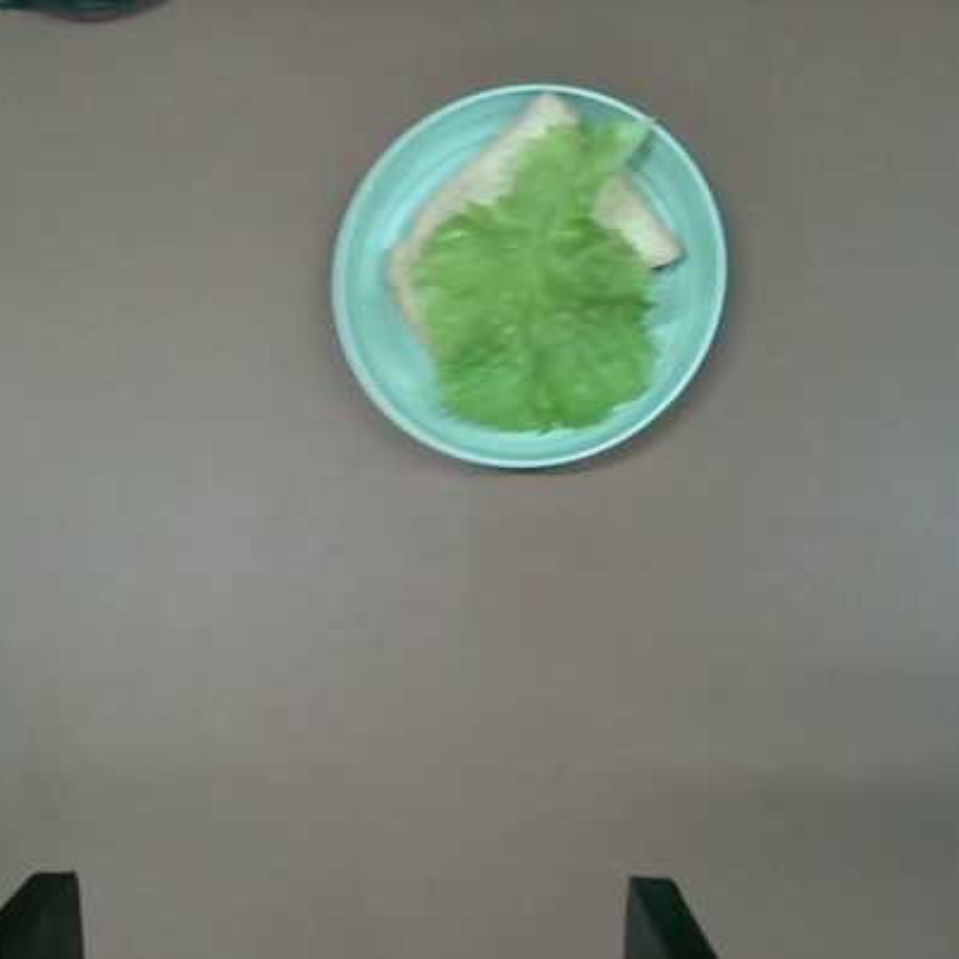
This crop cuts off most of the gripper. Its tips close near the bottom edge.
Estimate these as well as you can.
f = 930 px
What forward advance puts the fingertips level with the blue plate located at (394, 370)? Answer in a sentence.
The approach-axis offset between the TCP and the blue plate is 34 cm.
